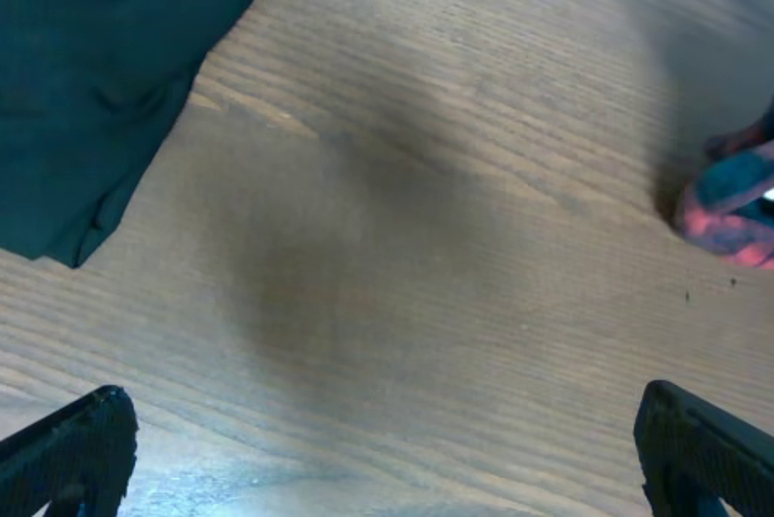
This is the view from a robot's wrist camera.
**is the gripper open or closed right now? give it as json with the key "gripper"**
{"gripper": "open"}

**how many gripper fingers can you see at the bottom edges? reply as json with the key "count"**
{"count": 2}

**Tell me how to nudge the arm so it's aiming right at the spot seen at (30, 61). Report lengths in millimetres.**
178 mm left and 29 mm up to line up with the spot seen at (30, 61).

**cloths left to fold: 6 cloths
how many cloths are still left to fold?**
there are 6 cloths left to fold.

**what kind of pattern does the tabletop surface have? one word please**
woodgrain

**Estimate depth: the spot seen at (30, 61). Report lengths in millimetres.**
The camera is 271 mm from the spot seen at (30, 61).

